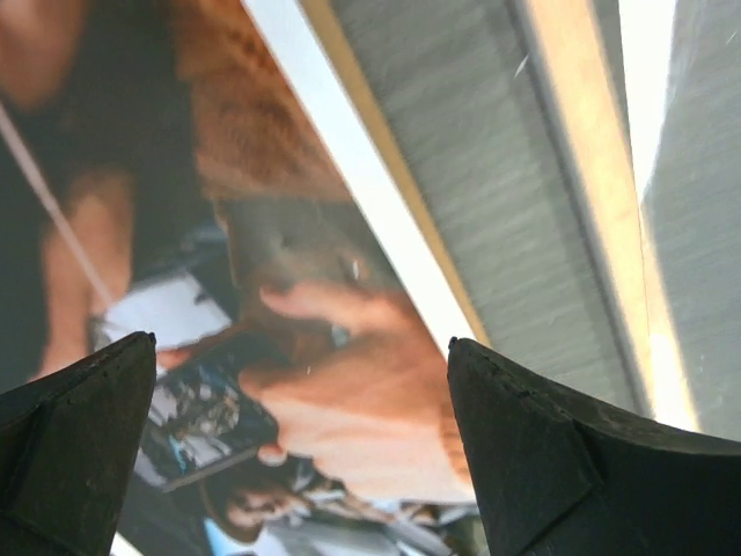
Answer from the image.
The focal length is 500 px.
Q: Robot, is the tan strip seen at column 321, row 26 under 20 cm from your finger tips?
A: Yep.
